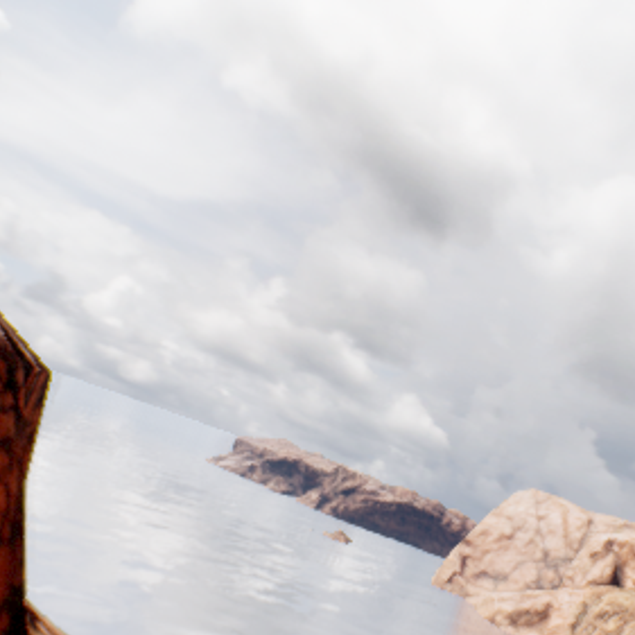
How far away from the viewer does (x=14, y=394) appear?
7.33m

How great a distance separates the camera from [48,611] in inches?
2628

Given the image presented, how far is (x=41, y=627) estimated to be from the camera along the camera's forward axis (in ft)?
58.6

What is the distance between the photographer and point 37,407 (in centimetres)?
1034

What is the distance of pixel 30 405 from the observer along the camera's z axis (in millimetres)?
9774

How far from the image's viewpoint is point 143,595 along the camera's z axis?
79.9 m

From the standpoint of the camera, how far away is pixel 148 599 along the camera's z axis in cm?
7887
